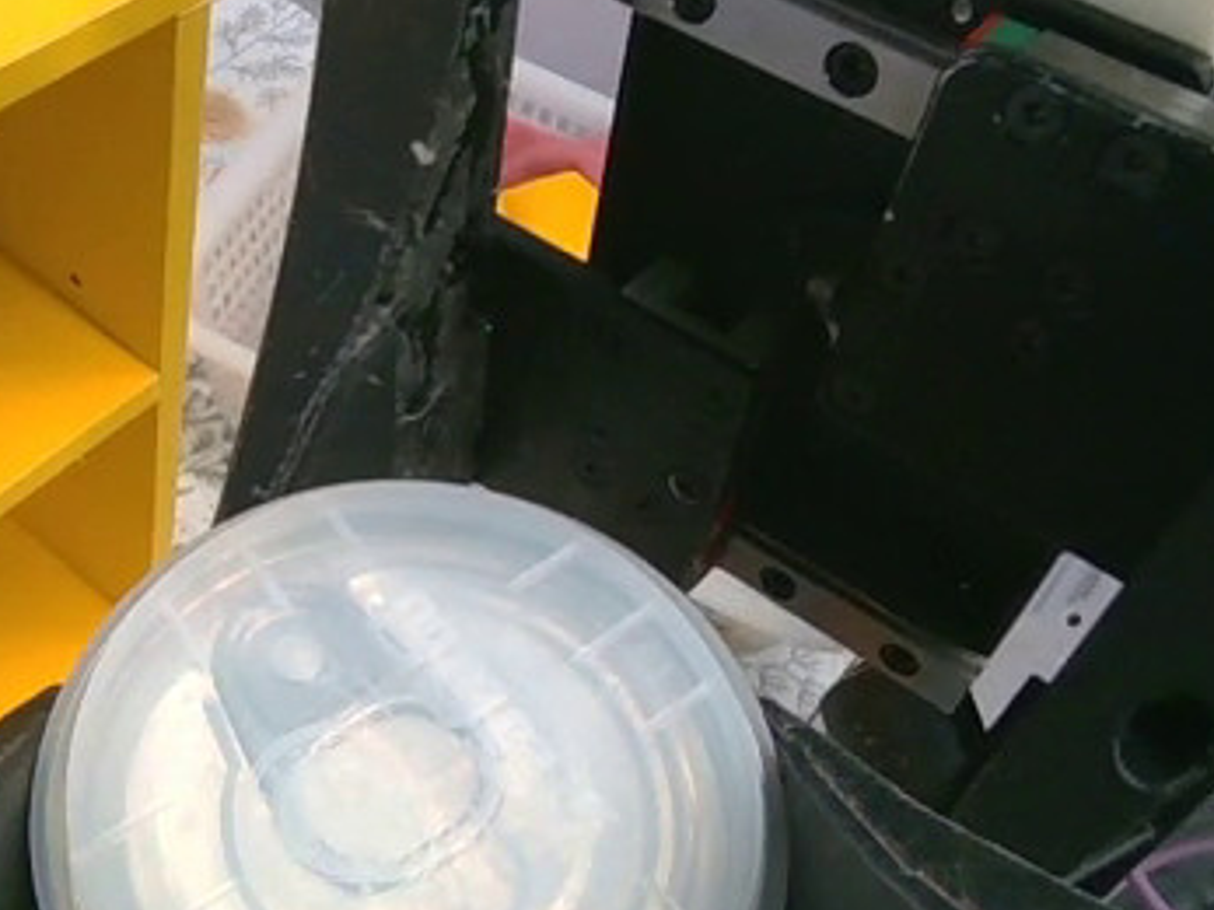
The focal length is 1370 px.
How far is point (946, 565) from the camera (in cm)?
18.7
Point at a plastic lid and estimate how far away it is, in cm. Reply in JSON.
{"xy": [411, 873], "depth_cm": 11.0}
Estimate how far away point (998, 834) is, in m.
0.14
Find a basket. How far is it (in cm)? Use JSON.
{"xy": [250, 201], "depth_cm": 64.0}
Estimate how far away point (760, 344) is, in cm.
17.1
